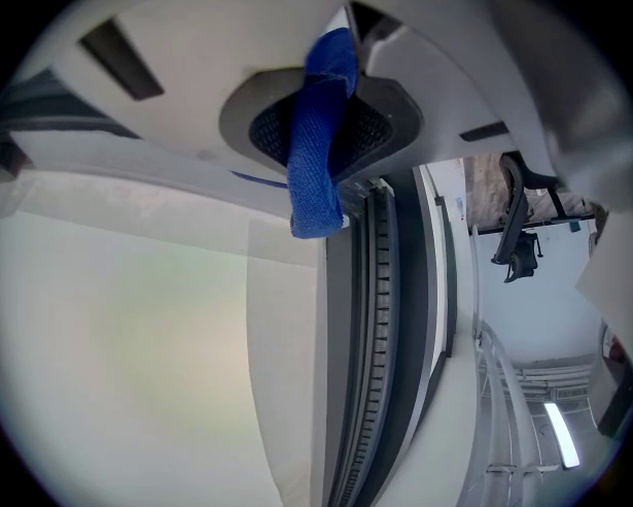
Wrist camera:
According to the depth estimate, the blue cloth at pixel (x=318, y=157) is 73 millimeters from the camera.
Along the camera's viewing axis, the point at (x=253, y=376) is 120 millimeters out.
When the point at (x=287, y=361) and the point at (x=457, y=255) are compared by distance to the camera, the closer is the point at (x=287, y=361).
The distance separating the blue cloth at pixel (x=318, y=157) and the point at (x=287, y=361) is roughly 184 millimeters.
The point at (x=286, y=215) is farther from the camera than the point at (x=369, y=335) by 30 millimeters.
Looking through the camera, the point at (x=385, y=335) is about 132 millimeters away.
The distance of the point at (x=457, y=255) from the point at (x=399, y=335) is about 2438 millimeters.
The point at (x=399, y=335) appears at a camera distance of 141 millimeters.
